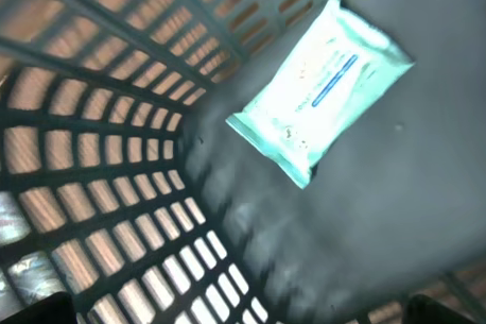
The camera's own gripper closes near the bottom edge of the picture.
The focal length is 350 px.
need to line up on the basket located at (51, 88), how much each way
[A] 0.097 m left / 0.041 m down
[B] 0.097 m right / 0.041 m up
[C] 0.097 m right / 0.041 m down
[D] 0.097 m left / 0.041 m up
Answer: D
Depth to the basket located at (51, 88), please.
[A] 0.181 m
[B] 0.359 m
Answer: A
